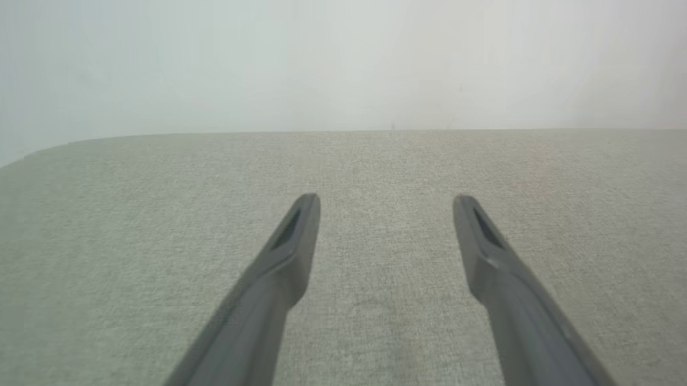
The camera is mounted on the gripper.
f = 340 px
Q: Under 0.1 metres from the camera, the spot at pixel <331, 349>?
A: No
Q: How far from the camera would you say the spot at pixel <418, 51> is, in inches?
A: 20.2 inches
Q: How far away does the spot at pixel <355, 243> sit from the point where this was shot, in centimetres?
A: 21.8 centimetres
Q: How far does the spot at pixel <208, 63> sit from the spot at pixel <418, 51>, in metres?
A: 0.320 metres
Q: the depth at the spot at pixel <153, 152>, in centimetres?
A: 34.1 centimetres
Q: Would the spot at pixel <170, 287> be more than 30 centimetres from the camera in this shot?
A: No
